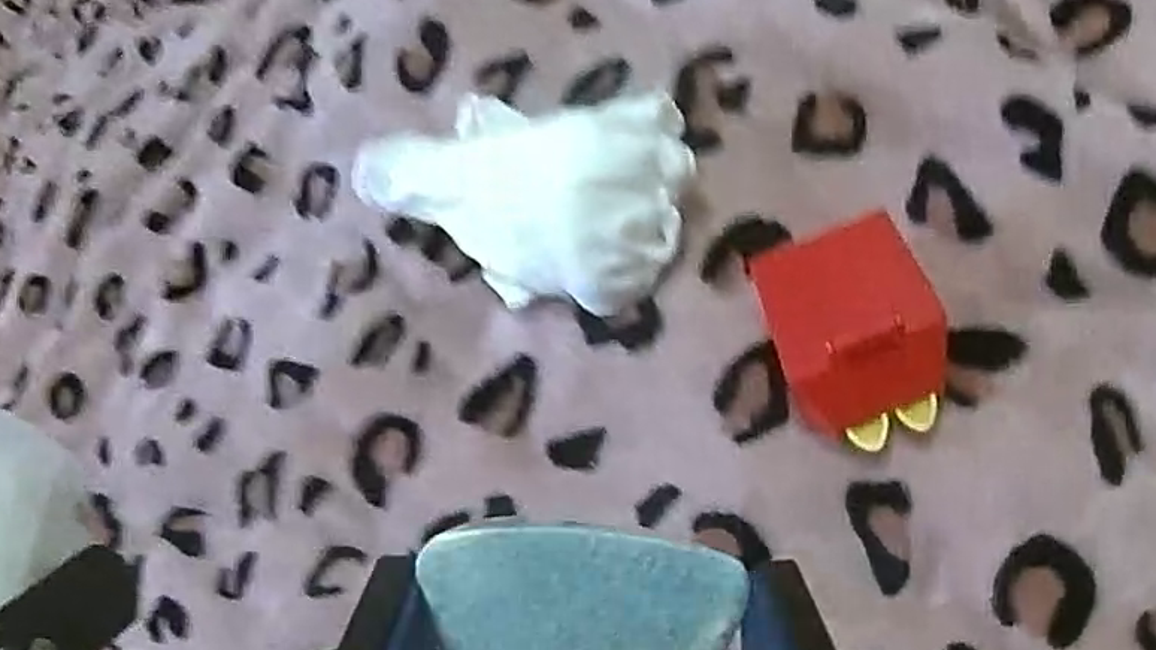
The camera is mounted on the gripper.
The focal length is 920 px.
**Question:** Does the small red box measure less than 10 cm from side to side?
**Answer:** yes

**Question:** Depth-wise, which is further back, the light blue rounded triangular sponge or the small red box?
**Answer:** small red box

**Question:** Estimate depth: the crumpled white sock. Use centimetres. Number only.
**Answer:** 31.8

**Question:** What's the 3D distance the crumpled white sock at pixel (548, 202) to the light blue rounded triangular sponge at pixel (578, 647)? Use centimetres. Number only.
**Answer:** 22.0

